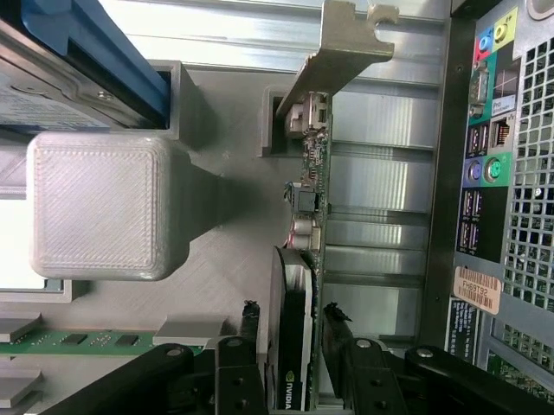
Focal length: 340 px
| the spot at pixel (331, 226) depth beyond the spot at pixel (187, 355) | 11.8 cm. |
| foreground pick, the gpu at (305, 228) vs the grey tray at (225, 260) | The gpu. |
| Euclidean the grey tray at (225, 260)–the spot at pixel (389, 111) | 13.6 cm. |
